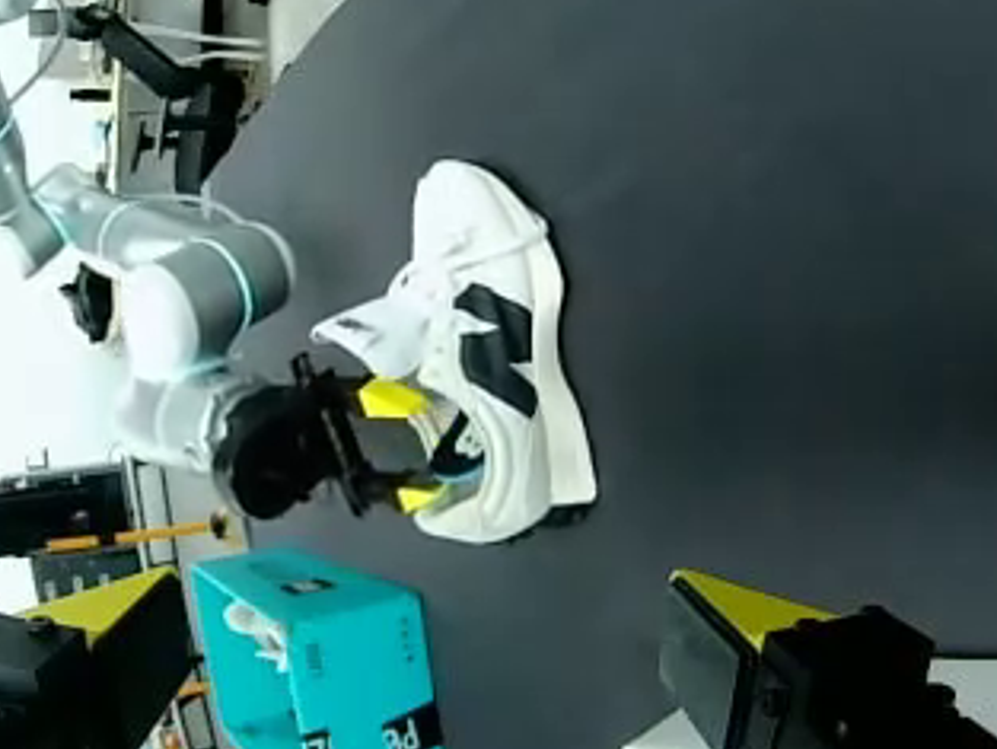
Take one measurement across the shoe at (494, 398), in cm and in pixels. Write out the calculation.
Physical size ≈ 21.4 cm
Opposite edges: (414, 248), (552, 507)
Apparent size = √((552 − 414)² + (507 − 248)²) = 293 px
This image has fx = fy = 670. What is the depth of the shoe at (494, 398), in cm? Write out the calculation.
Distance = focal length × physical size / apparent size = 670 × 21.4 / 293 = 48.9 cm
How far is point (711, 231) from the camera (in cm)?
37.5
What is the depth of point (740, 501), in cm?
36.3
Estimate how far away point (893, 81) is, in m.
0.268
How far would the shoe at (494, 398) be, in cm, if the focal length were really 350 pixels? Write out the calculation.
Distance = focal length × physical size / apparent size = 350 × 21.4 / 293 = 25.6 cm
